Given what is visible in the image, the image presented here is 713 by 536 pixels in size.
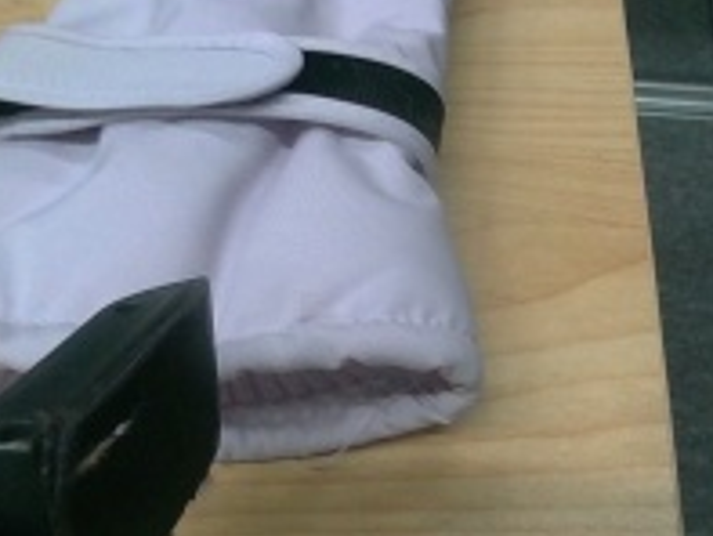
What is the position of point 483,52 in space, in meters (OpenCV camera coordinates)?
(0.037, -0.062, 0.224)

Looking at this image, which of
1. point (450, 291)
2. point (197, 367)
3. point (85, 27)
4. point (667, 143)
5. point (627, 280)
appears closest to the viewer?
point (197, 367)

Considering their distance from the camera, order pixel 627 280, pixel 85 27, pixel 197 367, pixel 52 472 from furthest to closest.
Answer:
1. pixel 85 27
2. pixel 627 280
3. pixel 197 367
4. pixel 52 472

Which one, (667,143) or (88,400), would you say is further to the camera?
(667,143)

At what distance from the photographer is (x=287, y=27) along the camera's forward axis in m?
0.176

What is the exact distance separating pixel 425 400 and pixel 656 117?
1209mm

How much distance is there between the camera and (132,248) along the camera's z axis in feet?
0.438

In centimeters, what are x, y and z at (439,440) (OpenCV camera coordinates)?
(1.5, 3.1, 13.9)

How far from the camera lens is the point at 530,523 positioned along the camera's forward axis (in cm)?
12.5

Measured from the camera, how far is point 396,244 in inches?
5.26

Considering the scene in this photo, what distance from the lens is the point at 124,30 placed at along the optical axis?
17.8cm

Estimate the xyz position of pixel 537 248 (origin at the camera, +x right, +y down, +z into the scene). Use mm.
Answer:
(40, -4, 168)

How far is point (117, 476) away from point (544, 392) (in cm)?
8.9

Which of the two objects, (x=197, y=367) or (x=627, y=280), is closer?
(x=197, y=367)

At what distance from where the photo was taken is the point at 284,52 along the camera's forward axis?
0.157m

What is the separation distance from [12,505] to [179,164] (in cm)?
8.9

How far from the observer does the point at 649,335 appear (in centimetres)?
14.9

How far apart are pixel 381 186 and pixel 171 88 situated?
0.044 m

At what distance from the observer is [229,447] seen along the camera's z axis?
13.6cm

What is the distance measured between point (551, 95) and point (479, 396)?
9.9 cm

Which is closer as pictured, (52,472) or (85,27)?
(52,472)

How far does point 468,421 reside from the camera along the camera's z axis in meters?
0.140

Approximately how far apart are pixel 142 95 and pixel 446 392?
0.261ft
